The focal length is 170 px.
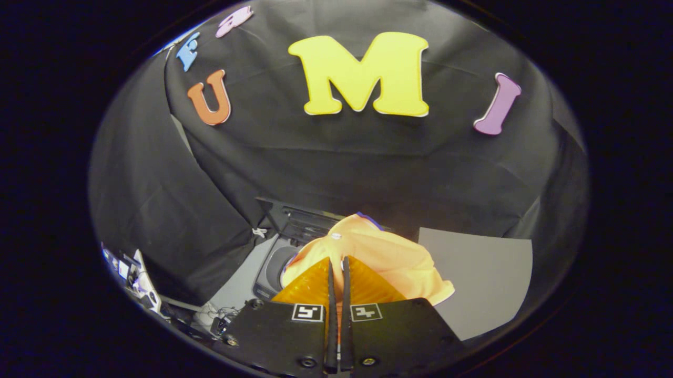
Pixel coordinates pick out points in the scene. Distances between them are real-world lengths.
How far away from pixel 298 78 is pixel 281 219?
473 mm

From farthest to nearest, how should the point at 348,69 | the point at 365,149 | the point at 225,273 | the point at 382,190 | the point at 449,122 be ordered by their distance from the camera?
the point at 225,273
the point at 382,190
the point at 365,149
the point at 449,122
the point at 348,69

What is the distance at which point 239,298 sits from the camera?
819mm

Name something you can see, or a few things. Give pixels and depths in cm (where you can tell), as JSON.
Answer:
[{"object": "washing machine", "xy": [276, 265], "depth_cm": 51.3}, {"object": "orange garment", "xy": [389, 257]}]

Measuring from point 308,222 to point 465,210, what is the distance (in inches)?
28.65

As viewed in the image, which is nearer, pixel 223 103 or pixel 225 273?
pixel 223 103

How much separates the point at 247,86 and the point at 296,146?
0.340m

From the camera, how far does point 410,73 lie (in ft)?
0.985

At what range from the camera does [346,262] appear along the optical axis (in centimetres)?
12.9

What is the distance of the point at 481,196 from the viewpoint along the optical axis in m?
0.561

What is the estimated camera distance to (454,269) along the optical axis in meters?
0.226

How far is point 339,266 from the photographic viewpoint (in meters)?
0.128

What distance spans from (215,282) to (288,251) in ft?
3.805

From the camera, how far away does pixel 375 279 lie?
10.2 centimetres

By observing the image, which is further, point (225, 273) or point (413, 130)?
point (225, 273)

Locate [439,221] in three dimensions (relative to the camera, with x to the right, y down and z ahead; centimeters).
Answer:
(49.9, 17.6, 74.8)

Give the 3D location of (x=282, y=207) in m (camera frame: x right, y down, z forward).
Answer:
(-0.143, 0.046, 0.391)

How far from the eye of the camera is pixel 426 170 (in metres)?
0.571
